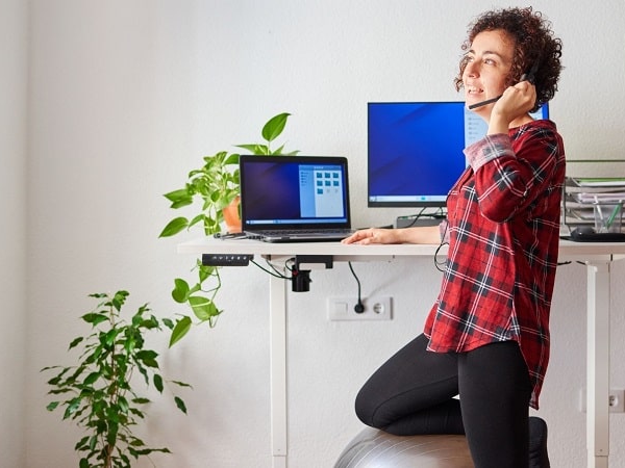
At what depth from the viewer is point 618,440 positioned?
2685mm

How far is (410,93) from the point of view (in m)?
2.66

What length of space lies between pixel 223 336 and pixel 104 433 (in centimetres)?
53

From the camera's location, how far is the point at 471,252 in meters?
1.44

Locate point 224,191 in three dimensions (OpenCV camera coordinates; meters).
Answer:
(-0.27, -0.13, 2.41)

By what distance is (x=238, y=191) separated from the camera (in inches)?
94.7

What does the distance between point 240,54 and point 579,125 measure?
3.96 feet

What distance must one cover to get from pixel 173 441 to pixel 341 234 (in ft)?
3.54

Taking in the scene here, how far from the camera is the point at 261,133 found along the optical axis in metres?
2.54

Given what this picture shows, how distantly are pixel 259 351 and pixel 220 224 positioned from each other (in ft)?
1.60

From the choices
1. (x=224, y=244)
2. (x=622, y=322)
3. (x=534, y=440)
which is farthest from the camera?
(x=622, y=322)

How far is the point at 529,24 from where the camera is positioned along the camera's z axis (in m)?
1.55

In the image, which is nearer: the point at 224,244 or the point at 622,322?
the point at 224,244

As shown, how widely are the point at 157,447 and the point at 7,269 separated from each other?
805mm

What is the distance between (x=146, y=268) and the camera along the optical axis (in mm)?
2753

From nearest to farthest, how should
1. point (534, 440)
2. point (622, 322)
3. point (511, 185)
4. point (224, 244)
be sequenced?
1. point (511, 185)
2. point (534, 440)
3. point (224, 244)
4. point (622, 322)

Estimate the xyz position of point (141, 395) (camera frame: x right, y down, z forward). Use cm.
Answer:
(-61, 58, 277)

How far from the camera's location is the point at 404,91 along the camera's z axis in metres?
2.66

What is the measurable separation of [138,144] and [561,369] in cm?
169

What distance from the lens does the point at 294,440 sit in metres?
2.75

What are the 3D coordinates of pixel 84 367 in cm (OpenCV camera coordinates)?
(-73, 43, 250)

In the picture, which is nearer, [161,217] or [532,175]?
[532,175]

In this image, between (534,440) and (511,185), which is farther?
(534,440)
